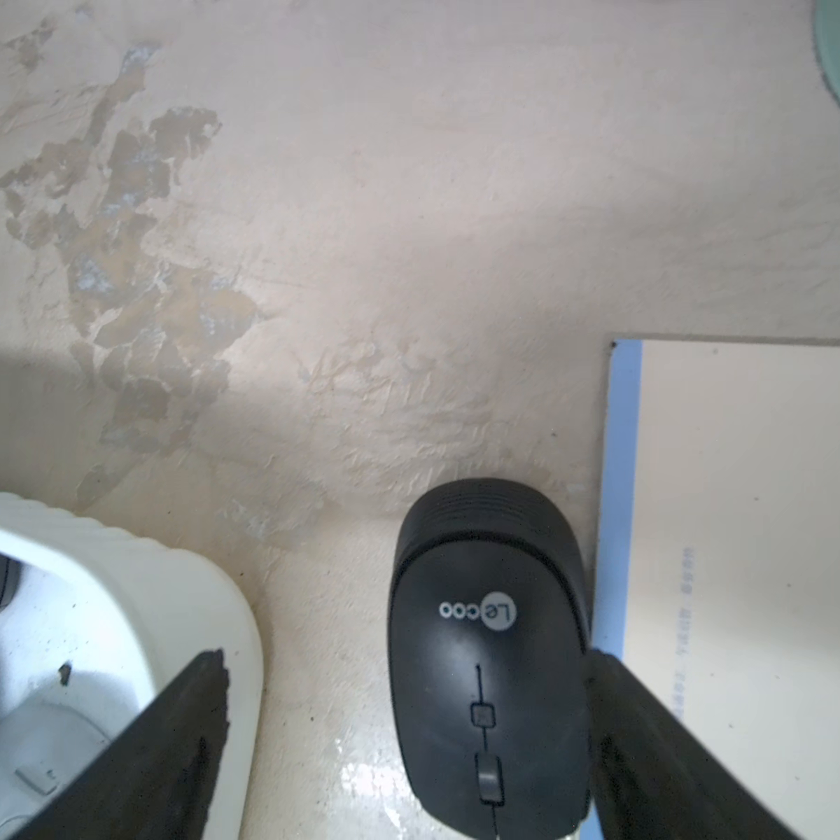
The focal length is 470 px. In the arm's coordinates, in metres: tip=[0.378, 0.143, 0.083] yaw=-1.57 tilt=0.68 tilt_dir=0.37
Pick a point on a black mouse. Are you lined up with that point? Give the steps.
Black mouse: pixel (489, 654)
Going straight down, the gripper lands at: (445, 635)
Error right in the picture ≈ 0.012 m
Error up in the picture ≈ -0.004 m
Picture right, in the arm's axes = (cos(yaw), sin(yaw)) = (cos(-1.57), sin(-1.57)) = (0.001, -1.000)
Picture up, in the arm's axes = (-sin(yaw), cos(yaw)) = (1.000, 0.001)
Move = error right · picture right + error up · picture up = 0.012 · (0.001, -1.000) + (-0.004) · (1.000, 0.001) = (-0.004, -0.012) m
Target = tip + move = (0.378, 0.143) + (-0.004, -0.012) = (0.374, 0.131) m
Distance to move = √((-0.004)² + (-0.012)²) = 0.013 m
Lined up (within 0.02 m)? 0.013 < 0.02, so yes
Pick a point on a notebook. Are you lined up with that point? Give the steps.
Notebook: pixel (831, 510)
Going straight down, the gripper lands at: (445, 635)
Error right in the picture ≈ 0.105 m
Error up in the picture ≈ 0.032 m
Picture right, in the arm's axes = (cos(yaw), sin(yaw)) = (cos(-1.57), sin(-1.57)) = (0.001, -1.000)
Picture up, in the arm's axes = (-sin(yaw), cos(yaw)) = (1.000, 0.001)
Move = error right · picture right + error up · picture up = 0.105 · (0.001, -1.000) + 0.032 · (1.000, 0.001) = (0.032, -0.105) m
Target = tip + move = (0.378, 0.143) + (0.032, -0.105) = (0.410, 0.038) m
Distance to move = √(0.032² + (-0.105)²) = 0.110 m
Lined up (within 0.02 m)? 0.110 ≥ 0.02, so no
